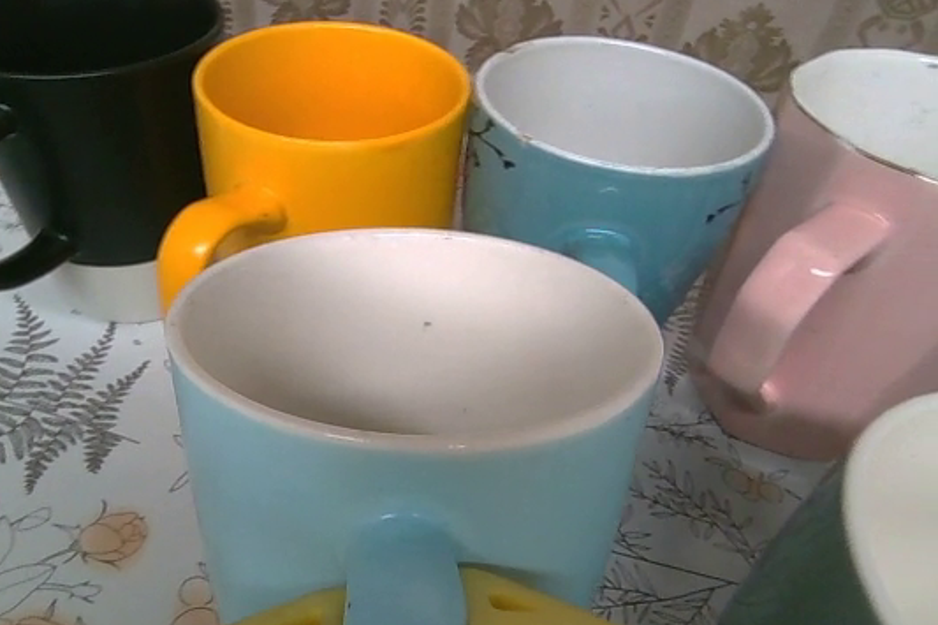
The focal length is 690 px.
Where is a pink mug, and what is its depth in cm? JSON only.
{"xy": [857, 247], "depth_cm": 15.3}
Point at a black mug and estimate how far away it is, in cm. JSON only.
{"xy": [65, 106], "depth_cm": 19.0}
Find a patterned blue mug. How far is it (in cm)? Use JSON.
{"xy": [620, 141], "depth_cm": 22.2}
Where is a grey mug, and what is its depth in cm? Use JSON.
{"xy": [896, 599], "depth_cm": 9.1}
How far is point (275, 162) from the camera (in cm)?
17.7
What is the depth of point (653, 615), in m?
0.193
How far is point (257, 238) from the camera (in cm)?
18.6
